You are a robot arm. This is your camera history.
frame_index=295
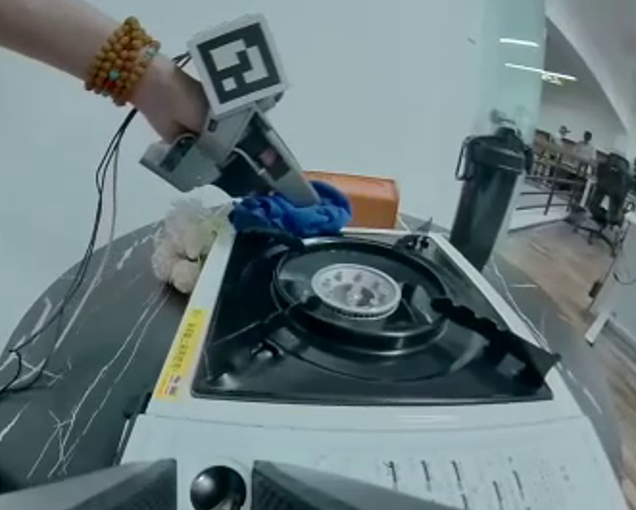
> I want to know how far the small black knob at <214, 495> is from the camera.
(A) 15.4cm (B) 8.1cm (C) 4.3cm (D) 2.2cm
(B) 8.1cm
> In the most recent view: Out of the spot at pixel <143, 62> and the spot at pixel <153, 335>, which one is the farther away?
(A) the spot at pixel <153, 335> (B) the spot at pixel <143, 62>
(A) the spot at pixel <153, 335>
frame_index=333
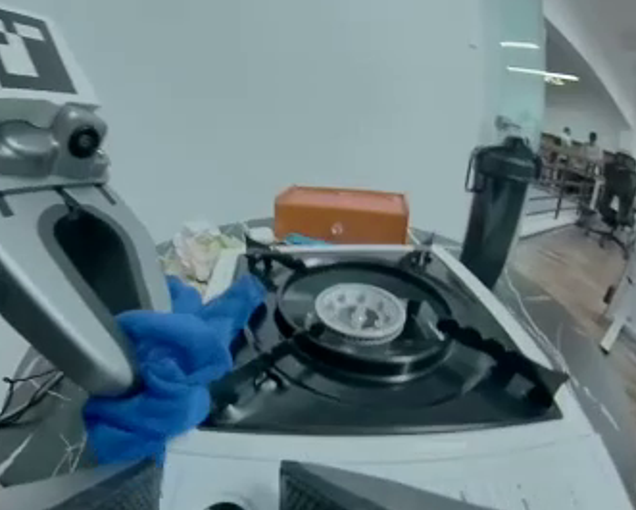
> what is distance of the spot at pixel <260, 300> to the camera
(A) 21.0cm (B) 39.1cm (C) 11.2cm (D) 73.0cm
(A) 21.0cm
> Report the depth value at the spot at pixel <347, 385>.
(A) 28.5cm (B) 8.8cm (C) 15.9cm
(C) 15.9cm
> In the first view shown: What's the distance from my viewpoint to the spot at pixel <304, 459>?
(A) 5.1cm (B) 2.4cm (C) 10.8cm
(C) 10.8cm
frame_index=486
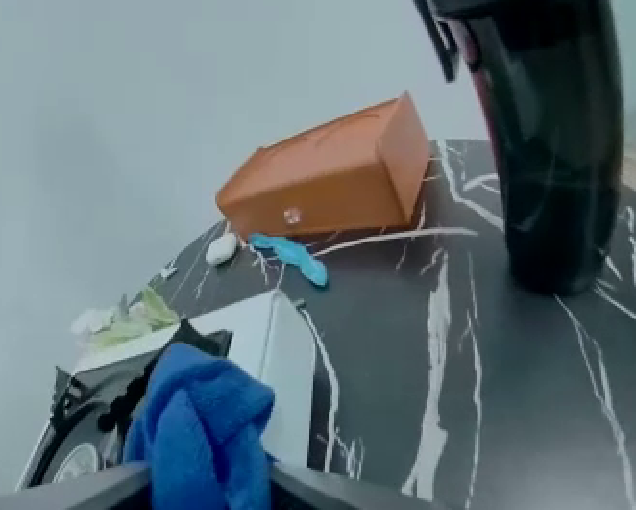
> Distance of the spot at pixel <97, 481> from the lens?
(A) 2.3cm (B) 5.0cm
(B) 5.0cm
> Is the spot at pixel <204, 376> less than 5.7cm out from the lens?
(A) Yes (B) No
(B) No
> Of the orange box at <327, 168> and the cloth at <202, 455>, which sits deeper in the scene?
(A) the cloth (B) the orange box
(B) the orange box
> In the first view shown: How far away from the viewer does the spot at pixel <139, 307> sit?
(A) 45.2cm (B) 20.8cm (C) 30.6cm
(C) 30.6cm
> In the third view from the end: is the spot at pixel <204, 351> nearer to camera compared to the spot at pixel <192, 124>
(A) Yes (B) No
(A) Yes
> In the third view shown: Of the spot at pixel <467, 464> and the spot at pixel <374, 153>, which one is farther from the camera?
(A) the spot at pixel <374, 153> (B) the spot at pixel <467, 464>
(A) the spot at pixel <374, 153>
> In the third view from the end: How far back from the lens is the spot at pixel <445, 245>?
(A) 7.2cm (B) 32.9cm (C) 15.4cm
(B) 32.9cm
